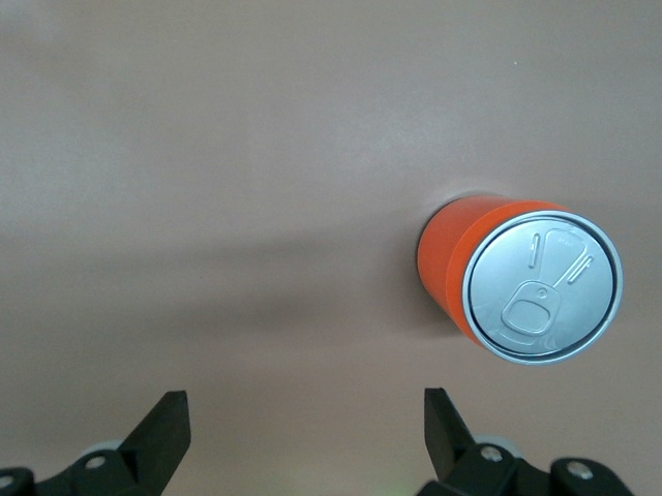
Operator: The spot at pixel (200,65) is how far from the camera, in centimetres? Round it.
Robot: 57
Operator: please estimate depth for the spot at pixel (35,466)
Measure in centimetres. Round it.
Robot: 69
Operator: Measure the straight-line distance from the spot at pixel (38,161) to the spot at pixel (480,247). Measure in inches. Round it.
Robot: 25
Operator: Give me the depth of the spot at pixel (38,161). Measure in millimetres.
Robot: 600
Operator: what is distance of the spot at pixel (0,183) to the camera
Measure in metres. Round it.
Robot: 0.61
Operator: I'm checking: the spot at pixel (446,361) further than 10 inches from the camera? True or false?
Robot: true
